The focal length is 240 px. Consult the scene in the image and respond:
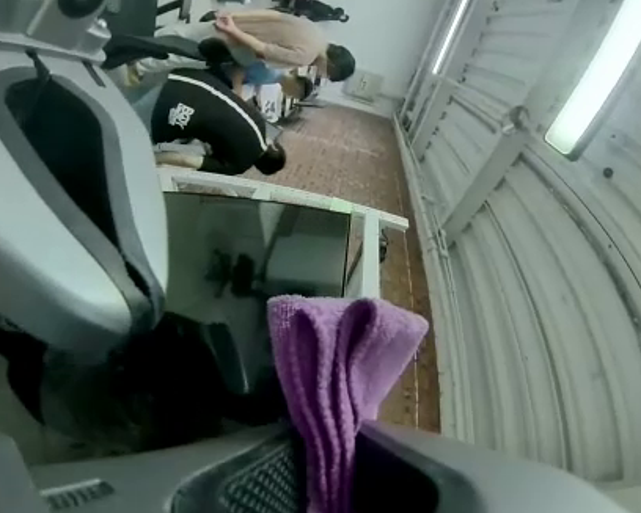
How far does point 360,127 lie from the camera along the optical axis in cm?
380.1

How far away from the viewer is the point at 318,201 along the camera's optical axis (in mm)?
912

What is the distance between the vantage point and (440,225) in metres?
2.002

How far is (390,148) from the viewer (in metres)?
3.415

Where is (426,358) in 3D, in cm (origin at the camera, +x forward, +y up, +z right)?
(122.5, -58.5, 63.0)

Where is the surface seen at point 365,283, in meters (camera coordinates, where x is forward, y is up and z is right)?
(0.674, -0.075, 0.130)

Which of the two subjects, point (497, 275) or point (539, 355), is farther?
point (497, 275)

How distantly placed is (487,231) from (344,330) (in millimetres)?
2011

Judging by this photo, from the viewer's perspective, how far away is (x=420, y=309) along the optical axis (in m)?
1.467

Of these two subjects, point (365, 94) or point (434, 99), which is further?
point (365, 94)

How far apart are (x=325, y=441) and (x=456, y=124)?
11.128 ft

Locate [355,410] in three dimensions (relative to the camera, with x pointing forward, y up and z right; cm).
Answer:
(7.5, -5.7, 1.3)

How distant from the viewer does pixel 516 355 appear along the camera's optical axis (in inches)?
39.84

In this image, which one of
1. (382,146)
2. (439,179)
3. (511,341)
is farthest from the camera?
(382,146)

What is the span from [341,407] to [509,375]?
1528 millimetres

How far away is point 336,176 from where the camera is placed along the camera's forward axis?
246.0cm

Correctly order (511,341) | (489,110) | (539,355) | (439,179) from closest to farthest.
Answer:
(539,355) → (511,341) → (489,110) → (439,179)

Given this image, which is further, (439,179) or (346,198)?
(439,179)

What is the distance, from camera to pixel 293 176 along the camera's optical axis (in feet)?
7.582

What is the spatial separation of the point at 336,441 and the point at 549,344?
1.413m

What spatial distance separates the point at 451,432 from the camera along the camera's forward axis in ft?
2.966

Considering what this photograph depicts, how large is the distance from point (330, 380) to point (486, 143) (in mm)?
2574

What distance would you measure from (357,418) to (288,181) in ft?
7.596
